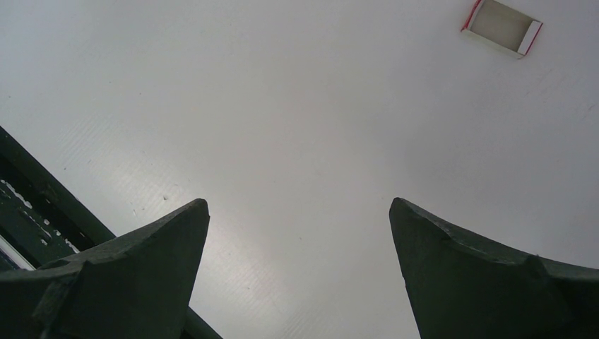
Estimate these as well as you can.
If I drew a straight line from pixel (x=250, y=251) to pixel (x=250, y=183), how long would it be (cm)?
7.3

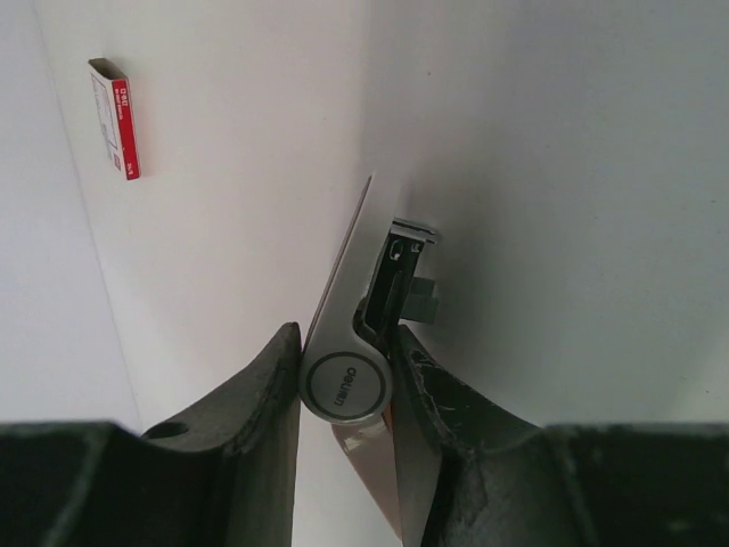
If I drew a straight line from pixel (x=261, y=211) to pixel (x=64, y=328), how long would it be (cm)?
53.1

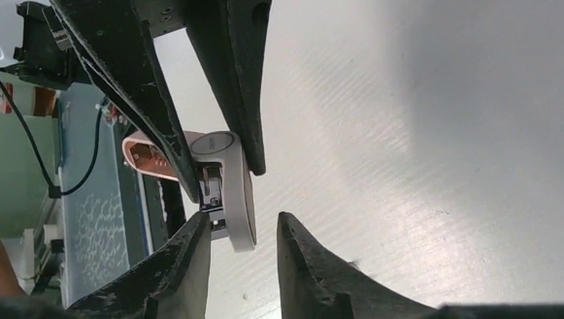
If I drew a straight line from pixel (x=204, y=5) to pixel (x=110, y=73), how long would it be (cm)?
4.8

